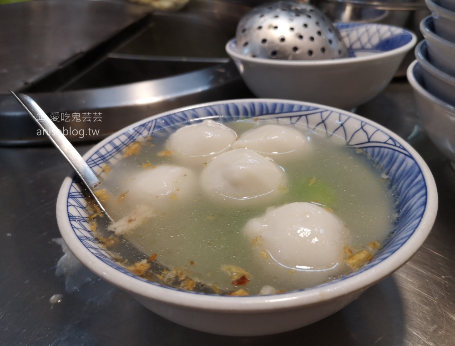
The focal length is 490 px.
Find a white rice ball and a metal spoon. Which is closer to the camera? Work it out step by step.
White rice ball: at (299, 236), depth ≈ 20.0 cm
Metal spoon: at (91, 181), depth ≈ 23.0 cm
Comparison: 20.0 < 23.0
Closer: white rice ball
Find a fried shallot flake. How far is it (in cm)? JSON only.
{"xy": [235, 272], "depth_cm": 19.6}
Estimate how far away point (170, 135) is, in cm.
28.2
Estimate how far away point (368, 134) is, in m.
0.251
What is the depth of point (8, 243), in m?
0.258
